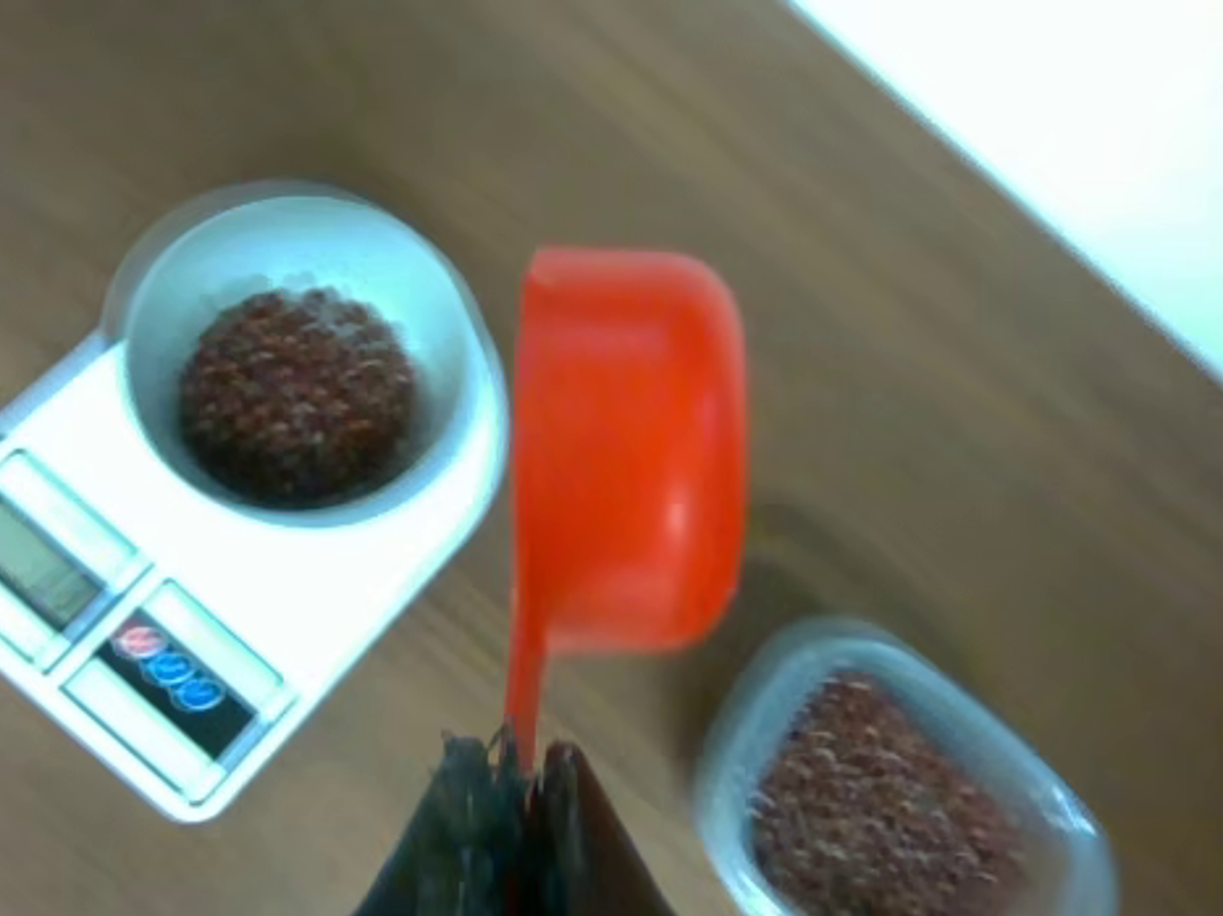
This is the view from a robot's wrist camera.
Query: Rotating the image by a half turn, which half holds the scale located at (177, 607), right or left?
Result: right
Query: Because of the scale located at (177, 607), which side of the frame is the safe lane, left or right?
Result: right
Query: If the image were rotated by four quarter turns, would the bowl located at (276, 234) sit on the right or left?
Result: left
